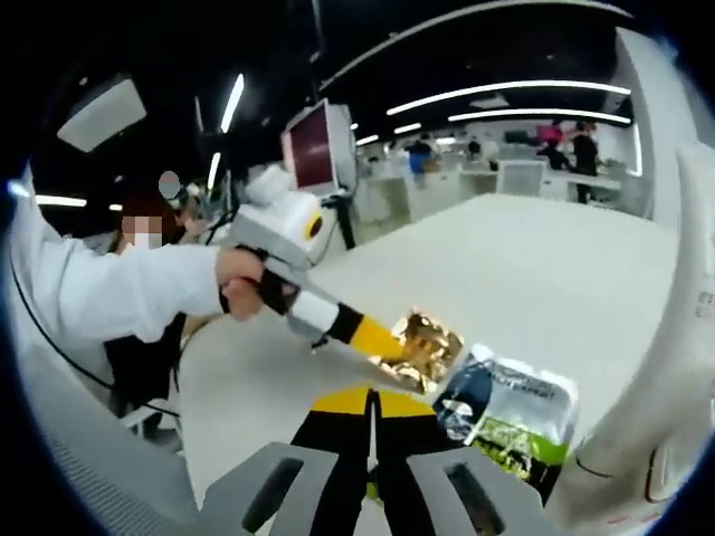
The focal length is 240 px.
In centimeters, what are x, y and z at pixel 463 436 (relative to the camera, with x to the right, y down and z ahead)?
(6.3, 10.9, 12.9)

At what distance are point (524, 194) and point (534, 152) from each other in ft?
8.477

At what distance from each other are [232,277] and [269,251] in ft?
0.136

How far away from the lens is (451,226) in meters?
0.572

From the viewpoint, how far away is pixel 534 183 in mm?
1331

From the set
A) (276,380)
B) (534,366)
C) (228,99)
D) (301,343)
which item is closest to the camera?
(534,366)

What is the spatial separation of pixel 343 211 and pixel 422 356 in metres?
0.618

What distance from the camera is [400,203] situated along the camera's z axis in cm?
326.6

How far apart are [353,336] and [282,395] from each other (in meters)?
0.105

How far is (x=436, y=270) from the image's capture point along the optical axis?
0.372 metres

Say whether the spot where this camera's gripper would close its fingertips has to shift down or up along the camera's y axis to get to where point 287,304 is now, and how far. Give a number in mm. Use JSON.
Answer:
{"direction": "up", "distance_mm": 36}

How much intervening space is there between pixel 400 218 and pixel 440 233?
296.1cm

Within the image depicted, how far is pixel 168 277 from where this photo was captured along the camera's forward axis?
14.6 centimetres

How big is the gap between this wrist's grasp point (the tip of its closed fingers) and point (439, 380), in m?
0.076

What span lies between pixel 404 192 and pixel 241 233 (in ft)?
10.416

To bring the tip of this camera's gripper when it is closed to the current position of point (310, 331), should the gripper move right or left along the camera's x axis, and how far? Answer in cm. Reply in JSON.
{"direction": "left", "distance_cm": 6.2}

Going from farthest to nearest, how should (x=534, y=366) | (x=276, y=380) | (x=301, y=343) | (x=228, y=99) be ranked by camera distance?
(x=228, y=99) > (x=301, y=343) > (x=276, y=380) > (x=534, y=366)

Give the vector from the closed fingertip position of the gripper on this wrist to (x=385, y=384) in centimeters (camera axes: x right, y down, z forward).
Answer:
(0.1, 3.8, 6.7)

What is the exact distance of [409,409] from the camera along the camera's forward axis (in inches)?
3.33

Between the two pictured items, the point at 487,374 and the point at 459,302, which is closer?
the point at 487,374

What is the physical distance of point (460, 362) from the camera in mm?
197

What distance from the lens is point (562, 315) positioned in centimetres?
20.6

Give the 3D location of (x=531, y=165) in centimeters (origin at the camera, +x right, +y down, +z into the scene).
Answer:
(111.7, -79.3, 124.5)

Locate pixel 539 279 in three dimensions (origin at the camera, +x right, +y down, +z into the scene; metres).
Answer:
(0.240, 0.001, 0.279)

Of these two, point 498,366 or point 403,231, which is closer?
point 498,366

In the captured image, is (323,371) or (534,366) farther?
(323,371)

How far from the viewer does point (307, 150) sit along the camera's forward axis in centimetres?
57.2
